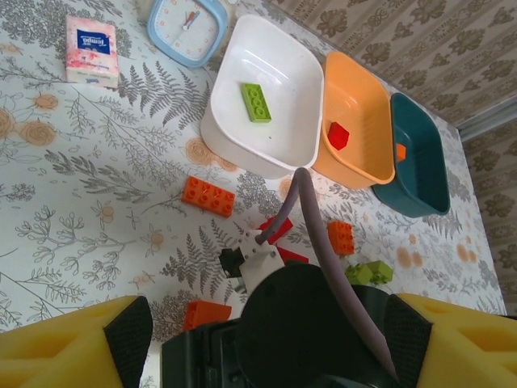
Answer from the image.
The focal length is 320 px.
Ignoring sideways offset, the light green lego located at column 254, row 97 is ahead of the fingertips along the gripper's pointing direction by 42.4 cm.
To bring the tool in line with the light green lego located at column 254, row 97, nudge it left.
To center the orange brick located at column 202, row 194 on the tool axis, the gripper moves 7.4 cm left and 9.4 cm down.
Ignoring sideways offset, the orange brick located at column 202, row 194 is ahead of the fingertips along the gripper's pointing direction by 27.4 cm.
